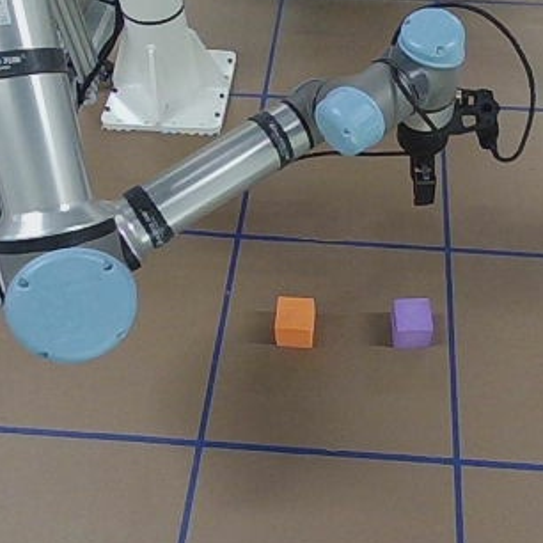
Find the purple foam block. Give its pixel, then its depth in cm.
(412, 316), 108.2 cm
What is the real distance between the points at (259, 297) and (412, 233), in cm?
31.9
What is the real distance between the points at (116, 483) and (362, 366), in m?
0.42
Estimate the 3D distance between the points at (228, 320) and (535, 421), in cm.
53.6
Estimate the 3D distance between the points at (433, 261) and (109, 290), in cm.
72.6
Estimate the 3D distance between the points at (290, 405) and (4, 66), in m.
0.67
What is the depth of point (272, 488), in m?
0.98
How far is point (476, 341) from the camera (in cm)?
112.3
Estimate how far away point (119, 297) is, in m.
0.63
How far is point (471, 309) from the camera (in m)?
1.16
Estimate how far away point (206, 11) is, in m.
1.65
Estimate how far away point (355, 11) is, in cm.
165.6
